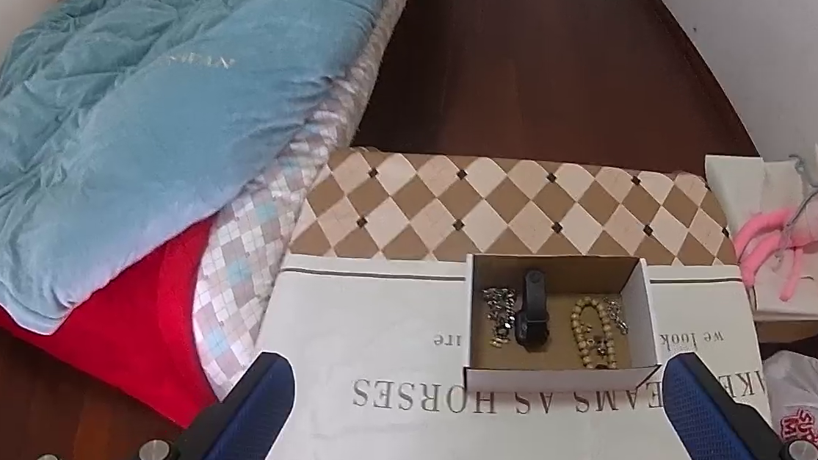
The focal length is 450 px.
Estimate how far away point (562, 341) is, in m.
0.457
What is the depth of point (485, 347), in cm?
45.2
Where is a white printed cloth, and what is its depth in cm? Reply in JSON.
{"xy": [363, 314], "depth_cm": 47.5}
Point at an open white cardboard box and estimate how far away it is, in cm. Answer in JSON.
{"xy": [557, 376], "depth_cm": 38.1}
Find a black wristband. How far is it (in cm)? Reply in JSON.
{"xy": [535, 317], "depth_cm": 42.5}
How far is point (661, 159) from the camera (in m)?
1.277
